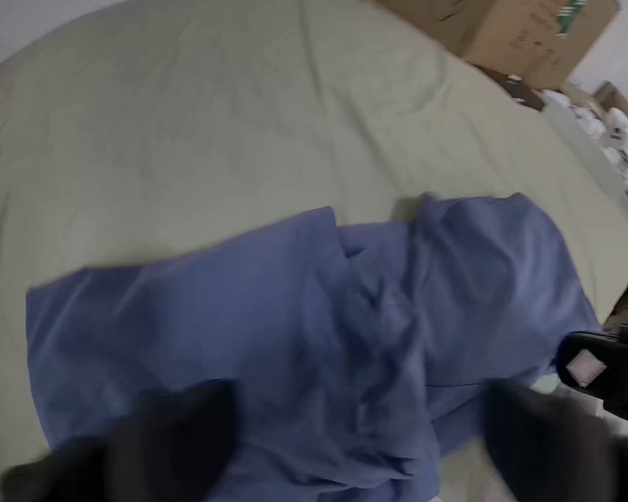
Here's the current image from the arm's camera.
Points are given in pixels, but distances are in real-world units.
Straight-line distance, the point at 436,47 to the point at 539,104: thirty-two centimetres.
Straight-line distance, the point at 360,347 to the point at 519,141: forty-three centimetres.
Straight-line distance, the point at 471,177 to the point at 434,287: seventeen centimetres.
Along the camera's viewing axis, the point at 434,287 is seventeen centimetres out.
